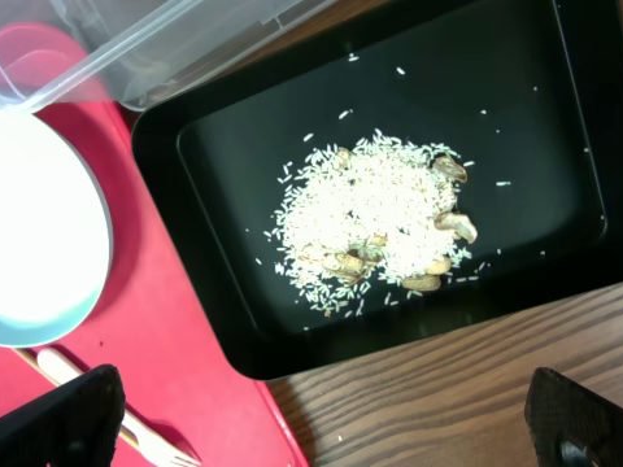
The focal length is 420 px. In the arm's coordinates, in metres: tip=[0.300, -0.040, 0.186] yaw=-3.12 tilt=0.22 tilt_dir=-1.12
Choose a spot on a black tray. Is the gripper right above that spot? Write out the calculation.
Black tray: at (523, 59)
Going straight down, the gripper lands at: (352, 221)
Gap right in the picture: about 0.098 m
Gap up in the picture: about 0.101 m
Picture right, in the arm's axes = (cos(yaw), sin(yaw)) = (cos(-3.12), sin(-3.12)) = (-1.000, -0.022)
Picture up, in the arm's axes = (-sin(yaw), cos(yaw)) = (0.022, -1.000)
Move = gap right * picture right + gap up * picture up = 0.098 * (-1.000, -0.022) + 0.101 * (0.022, -1.000) = (-0.096, -0.103) m
New position = tip + move = (0.300, -0.040) + (-0.096, -0.103) = (0.204, -0.143) m
Length of the move = sqrt((-0.096)^2 + (-0.103)^2) = 0.141 m
Lined up (within 0.02 m)? 0.141 >= 0.02, so no
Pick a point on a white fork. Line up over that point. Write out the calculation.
White fork: at (61, 369)
Going straight down, the gripper lands at: (352, 221)
Gap right in the picture: about -0.230 m
Gap up in the picture: about -0.128 m
Picture right, in the arm's axes = (cos(yaw), sin(yaw)) = (cos(-3.12), sin(-3.12)) = (-1.000, -0.022)
Picture up, in the arm's axes = (-sin(yaw), cos(yaw)) = (0.022, -1.000)
Move = gap right * picture right + gap up * picture up = -0.230 * (-1.000, -0.022) + (-0.128) * (0.022, -1.000) = (0.227, 0.133) m
New position = tip + move = (0.300, -0.040) + (0.227, 0.133) = (0.527, 0.093) m
Length of the move = sqrt(0.227^2 + 0.133^2) = 0.263 m
Already lined up (within 0.02 m)? 0.263 >= 0.02, so no
